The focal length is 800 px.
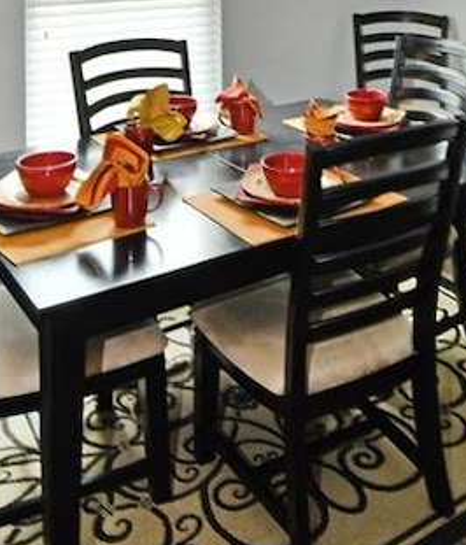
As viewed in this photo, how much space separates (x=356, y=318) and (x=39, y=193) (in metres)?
0.82

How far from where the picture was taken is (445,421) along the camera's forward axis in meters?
2.57

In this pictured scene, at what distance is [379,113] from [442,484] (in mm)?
1124

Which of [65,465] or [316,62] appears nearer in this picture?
[65,465]

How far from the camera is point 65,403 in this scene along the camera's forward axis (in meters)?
1.66

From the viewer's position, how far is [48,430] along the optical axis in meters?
1.67

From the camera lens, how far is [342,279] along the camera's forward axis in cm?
233

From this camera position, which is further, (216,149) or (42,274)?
(216,149)

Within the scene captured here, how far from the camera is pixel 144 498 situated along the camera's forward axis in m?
2.28

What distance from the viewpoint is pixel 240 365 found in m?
1.99

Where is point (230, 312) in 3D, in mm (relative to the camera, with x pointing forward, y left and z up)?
(2098, 6, -93)

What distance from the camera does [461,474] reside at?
2341 mm

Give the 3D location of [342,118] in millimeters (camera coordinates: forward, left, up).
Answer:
(2587, -359, 507)

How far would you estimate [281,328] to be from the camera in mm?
2035

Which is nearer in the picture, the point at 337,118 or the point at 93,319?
the point at 93,319

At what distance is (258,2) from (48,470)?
8.13ft

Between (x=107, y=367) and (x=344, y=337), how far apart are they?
0.56 metres

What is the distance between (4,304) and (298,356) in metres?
0.81

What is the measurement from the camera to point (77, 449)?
5.62ft

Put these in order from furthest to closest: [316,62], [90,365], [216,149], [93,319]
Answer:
[316,62], [216,149], [90,365], [93,319]

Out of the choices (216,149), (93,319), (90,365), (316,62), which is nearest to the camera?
(93,319)

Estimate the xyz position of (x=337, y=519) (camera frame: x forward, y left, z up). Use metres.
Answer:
(2.20, -0.27, -0.61)

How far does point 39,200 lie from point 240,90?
0.92 metres
